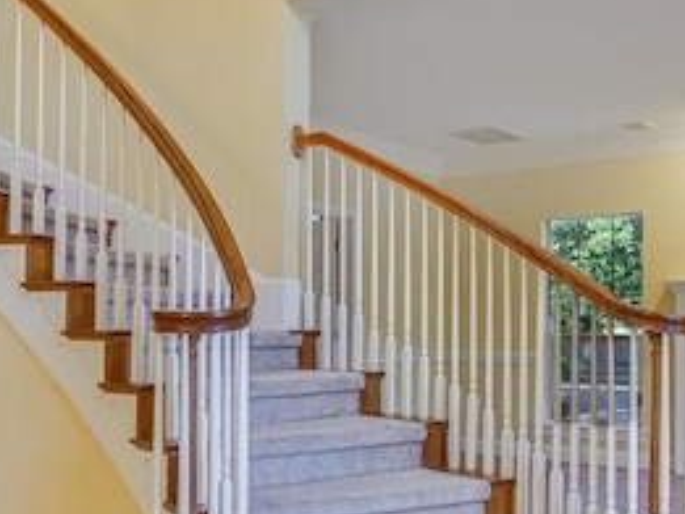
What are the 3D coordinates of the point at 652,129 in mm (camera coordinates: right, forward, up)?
(2367, 7436, 964)

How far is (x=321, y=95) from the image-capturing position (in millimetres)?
6180

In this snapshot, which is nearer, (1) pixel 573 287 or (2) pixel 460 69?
(1) pixel 573 287

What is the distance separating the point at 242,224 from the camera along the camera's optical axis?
4.44 meters

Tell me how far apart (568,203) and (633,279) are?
86 cm

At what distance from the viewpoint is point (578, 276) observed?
3.21 metres

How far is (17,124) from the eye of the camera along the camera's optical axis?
3.70 m

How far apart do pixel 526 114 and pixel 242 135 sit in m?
3.03

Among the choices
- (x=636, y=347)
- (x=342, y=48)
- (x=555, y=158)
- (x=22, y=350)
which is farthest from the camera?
(x=555, y=158)

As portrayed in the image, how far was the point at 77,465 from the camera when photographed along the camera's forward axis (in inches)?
137

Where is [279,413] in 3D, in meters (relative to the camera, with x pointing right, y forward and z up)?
(-0.26, 3.72, -0.63)

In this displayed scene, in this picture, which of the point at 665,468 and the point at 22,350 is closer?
the point at 665,468

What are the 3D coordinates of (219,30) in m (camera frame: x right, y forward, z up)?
(-0.61, 4.56, 1.09)

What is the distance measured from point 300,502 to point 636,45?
3274 mm

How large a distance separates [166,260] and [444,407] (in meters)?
1.39

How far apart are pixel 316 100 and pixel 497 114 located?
55.5 inches

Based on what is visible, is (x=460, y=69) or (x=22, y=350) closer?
(x=22, y=350)

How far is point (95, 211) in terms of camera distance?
4.35 metres

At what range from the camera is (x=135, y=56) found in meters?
4.83

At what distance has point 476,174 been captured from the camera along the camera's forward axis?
8720 mm

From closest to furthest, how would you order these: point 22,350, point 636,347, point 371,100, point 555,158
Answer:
point 636,347 → point 22,350 → point 371,100 → point 555,158

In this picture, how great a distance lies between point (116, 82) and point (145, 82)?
1349 millimetres

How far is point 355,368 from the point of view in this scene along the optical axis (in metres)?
4.14
